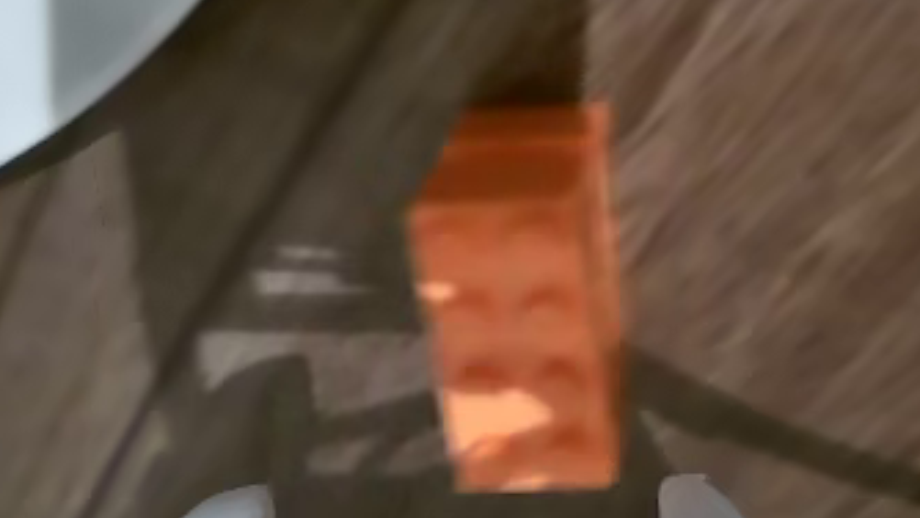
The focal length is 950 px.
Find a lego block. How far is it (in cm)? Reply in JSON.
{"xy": [513, 238], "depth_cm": 9.7}
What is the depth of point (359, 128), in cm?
12.3
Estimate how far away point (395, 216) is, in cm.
12.6
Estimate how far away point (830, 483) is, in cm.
13.0
